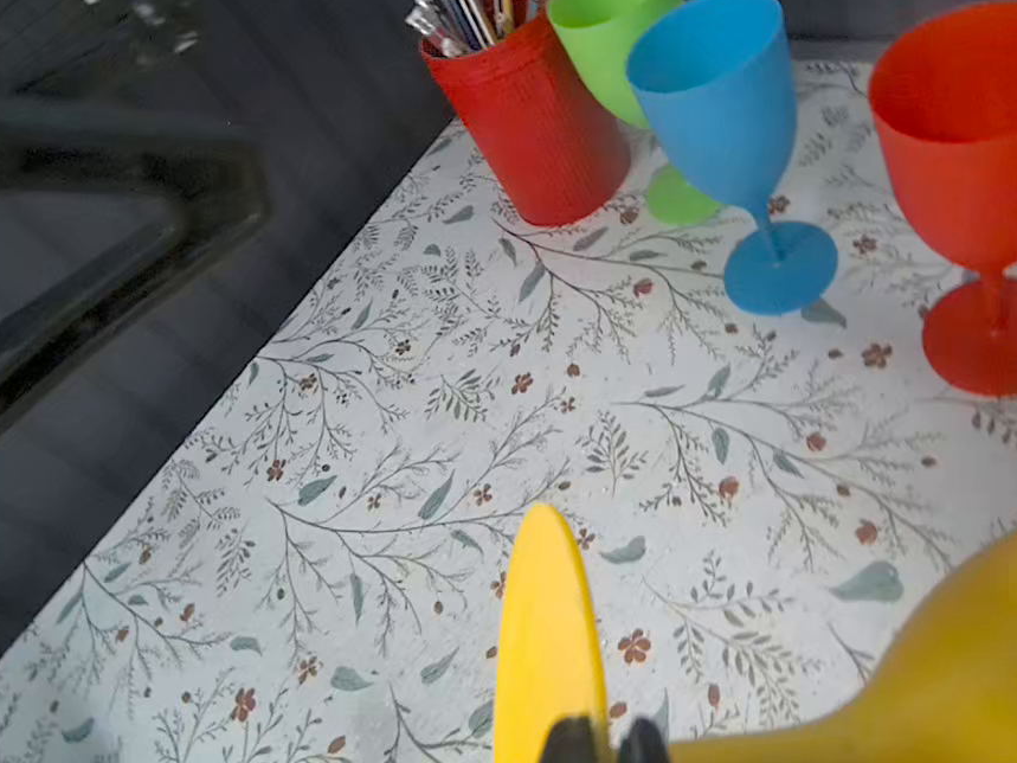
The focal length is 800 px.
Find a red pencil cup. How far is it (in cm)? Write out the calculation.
Location: (549, 141)
Endpoints: (491, 46), (594, 211)
Size in pixels = sqrt((594 - 491)^2 + (211 - 46)^2) = 195 px
True size: about 14.6 cm
Distance = focal length * true size / size in pixels = 800 * 14.6 / 195 = 59.9 cm
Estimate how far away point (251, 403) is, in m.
0.666
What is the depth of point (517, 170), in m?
0.604
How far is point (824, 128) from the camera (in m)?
0.584
